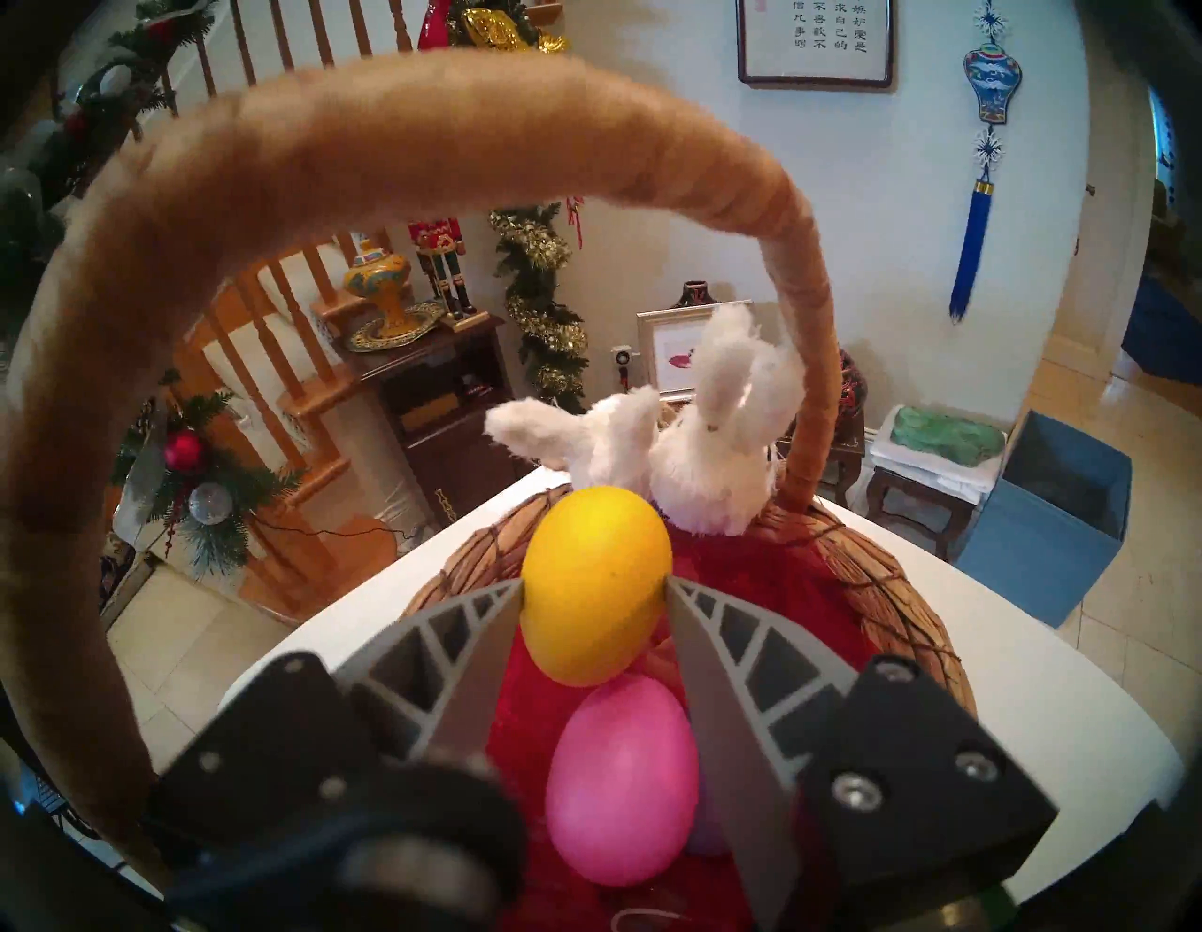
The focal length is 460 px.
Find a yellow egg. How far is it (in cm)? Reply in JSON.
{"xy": [595, 586], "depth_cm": 11.4}
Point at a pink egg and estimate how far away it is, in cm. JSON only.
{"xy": [621, 780], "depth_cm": 10.6}
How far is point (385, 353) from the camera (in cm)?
98.4
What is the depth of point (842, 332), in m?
1.248
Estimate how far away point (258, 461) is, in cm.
107.0
